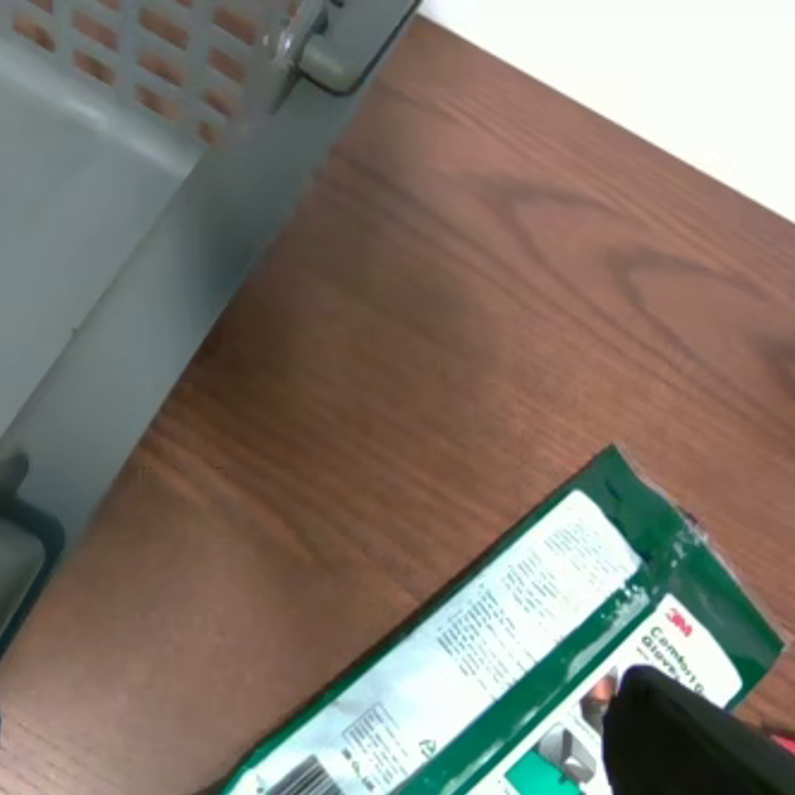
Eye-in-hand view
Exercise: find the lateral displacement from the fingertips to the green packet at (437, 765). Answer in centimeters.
For the green packet at (437, 765): 6.7 centimeters right.
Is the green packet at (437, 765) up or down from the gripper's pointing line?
Shift down.
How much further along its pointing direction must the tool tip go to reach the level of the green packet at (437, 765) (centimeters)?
18.1 centimeters or so.
